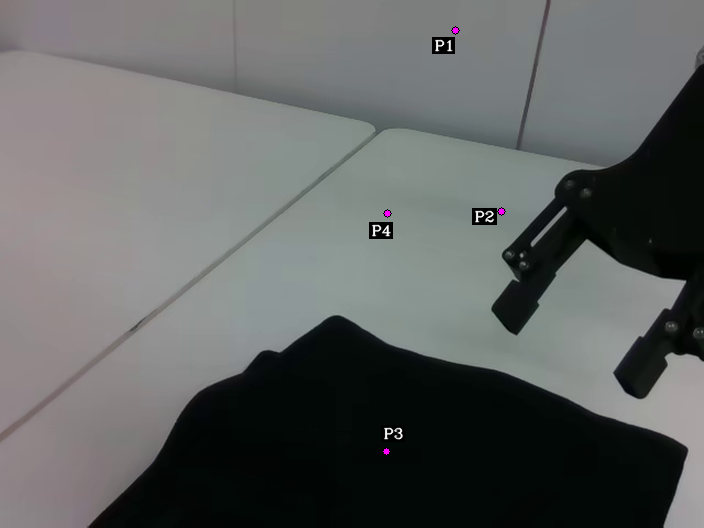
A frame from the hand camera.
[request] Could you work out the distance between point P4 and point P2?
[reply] roughly 10.9 cm
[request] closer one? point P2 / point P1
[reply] point P2
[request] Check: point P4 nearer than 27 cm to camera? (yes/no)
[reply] no
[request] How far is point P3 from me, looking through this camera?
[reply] roughly 35.7 cm
